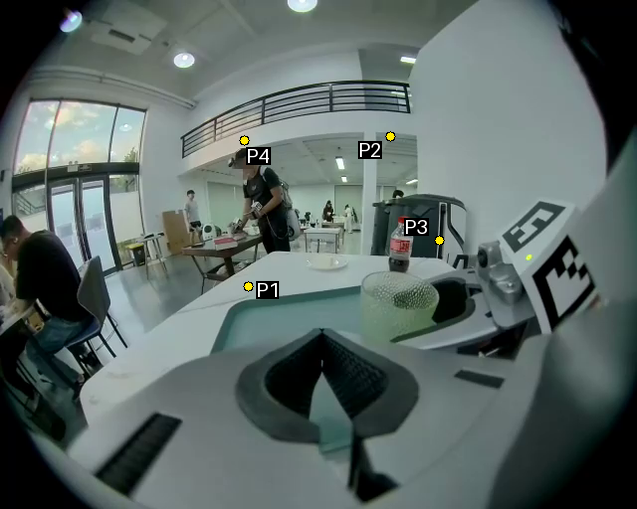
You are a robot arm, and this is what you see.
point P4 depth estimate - 2.60 m
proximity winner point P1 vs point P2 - Point P1
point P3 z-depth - 1.03 m
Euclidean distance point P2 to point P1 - 3.22 m
